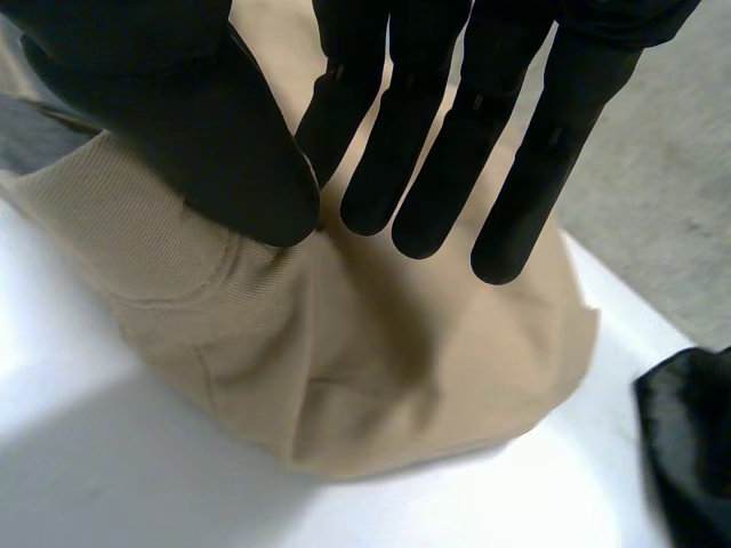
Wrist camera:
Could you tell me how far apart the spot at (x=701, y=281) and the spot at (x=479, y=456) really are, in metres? 0.542 m
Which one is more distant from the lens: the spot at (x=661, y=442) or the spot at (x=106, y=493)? The spot at (x=661, y=442)
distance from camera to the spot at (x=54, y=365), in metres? 0.131 m
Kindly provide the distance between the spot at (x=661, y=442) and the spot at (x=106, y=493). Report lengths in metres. 0.313 m
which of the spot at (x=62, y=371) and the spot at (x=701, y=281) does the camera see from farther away The spot at (x=701, y=281)
